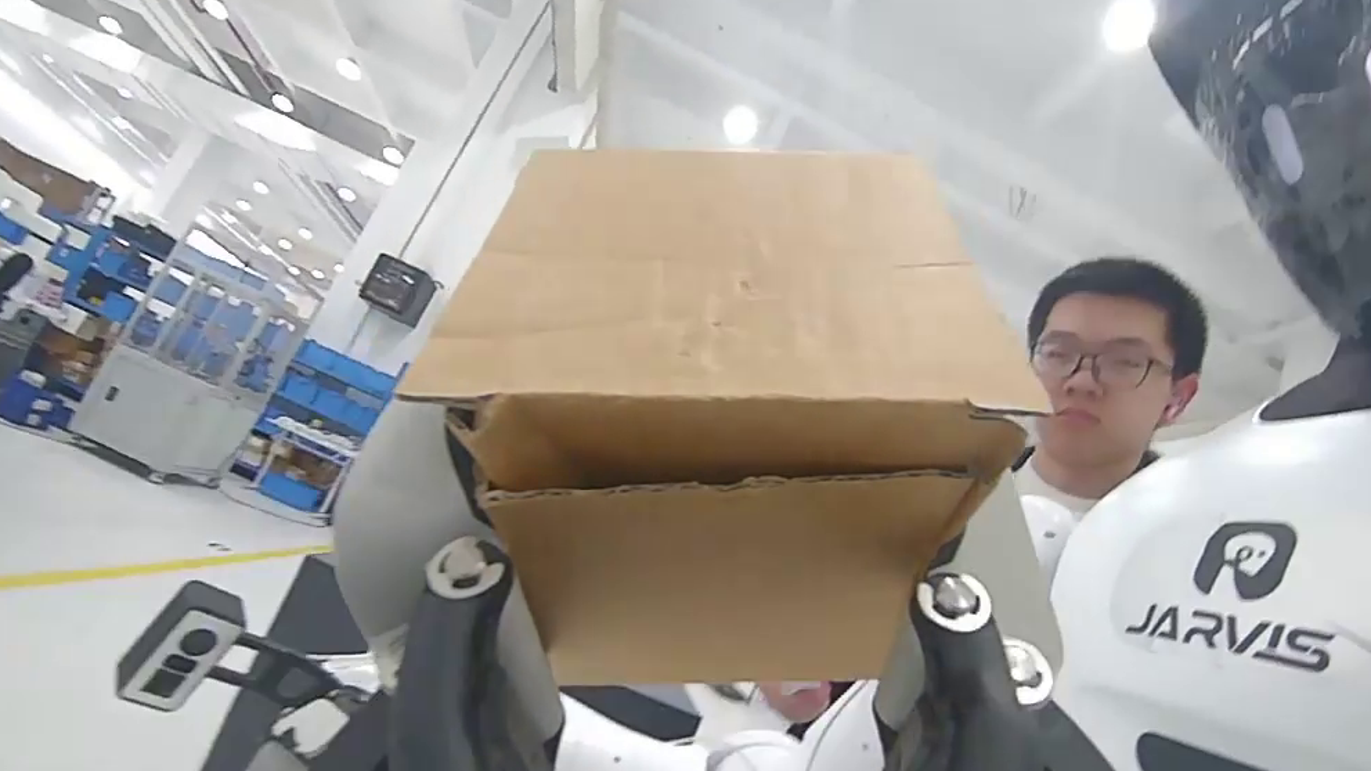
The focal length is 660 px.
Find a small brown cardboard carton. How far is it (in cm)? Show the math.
Position in the image: (733, 391)
Endpoints: (455, 420), (1047, 408)
Apparent size = sqrt((1047 - 455)^2 + (420 - 408)^2) = 592 px
True size ≈ 7.7 cm
Depth = focal length * true size / apparent size = 660 * 7.7 / 592 = 8.6 cm
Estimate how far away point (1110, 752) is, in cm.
25.4
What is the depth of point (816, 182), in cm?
12.5
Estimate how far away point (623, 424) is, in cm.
8.6
